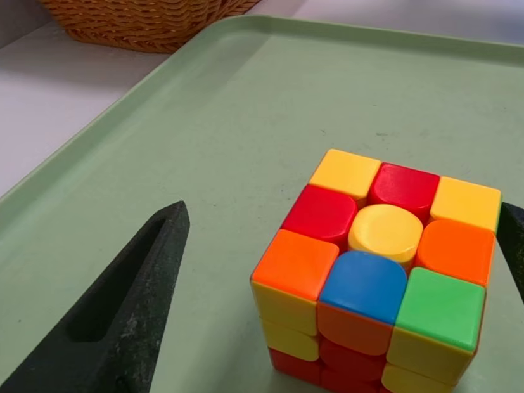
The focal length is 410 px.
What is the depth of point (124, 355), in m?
0.07
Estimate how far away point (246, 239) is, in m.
0.18
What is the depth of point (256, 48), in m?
0.30
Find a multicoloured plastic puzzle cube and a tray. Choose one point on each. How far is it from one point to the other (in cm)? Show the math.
Multicoloured plastic puzzle cube: at (374, 267), depth ≈ 10.2 cm
Tray: at (279, 89), depth ≈ 26.4 cm
Difference in the image plane ≈ 10.4 cm
Depth difference = 26.4 - 10.2 = 16.2 cm
Total distance = √(difference in the image plane² + depth difference²) = √(10.4² + 16.2²) = 19.3 cm
